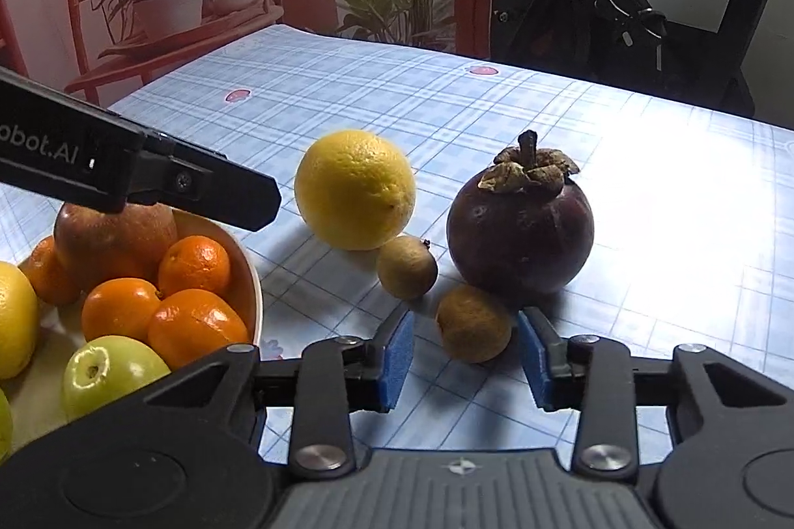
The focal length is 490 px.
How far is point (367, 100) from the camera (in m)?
0.37
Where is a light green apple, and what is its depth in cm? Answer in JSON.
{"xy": [105, 369], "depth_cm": 12.1}
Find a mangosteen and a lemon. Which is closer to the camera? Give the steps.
Mangosteen: pixel (522, 225), depth ≈ 17.1 cm
Lemon: pixel (355, 181), depth ≈ 20.0 cm
Depths: 17.1 < 20.0
Answer: mangosteen
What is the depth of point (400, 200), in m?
0.21
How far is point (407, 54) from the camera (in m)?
0.45
